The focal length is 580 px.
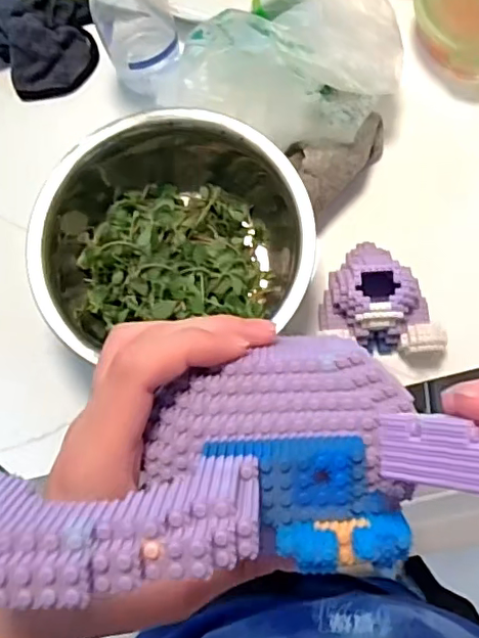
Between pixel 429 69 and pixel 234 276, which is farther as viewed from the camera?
pixel 429 69

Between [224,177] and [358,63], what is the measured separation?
18.0 centimetres

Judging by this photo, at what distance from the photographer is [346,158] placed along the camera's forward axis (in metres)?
0.572

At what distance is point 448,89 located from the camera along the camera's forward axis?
640 mm

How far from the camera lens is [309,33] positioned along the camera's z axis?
567 mm

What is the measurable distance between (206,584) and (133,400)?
0.082 m

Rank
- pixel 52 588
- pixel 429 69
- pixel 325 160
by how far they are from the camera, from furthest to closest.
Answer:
pixel 429 69, pixel 325 160, pixel 52 588

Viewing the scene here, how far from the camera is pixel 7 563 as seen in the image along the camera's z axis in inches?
6.26

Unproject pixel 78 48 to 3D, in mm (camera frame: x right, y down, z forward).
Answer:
(-183, -309, 664)

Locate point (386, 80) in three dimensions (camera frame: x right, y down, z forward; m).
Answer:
(0.148, -0.241, 0.573)

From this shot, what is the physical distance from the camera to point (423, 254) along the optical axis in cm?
68.0

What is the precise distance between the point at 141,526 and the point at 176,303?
1.305 feet

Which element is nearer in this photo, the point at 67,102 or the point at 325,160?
the point at 325,160

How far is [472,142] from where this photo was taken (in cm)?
62.8

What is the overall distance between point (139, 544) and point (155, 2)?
1.873 feet

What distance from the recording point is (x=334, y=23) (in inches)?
21.93

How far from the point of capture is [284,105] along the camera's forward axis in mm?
546

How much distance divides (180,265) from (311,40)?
0.851 feet

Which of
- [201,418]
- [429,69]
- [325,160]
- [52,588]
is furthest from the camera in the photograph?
[429,69]

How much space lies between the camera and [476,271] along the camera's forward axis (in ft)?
2.154

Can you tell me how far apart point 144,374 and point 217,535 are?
0.071m

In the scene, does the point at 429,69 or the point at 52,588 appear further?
the point at 429,69

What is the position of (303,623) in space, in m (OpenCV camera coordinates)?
(0.042, 0.196, 0.381)
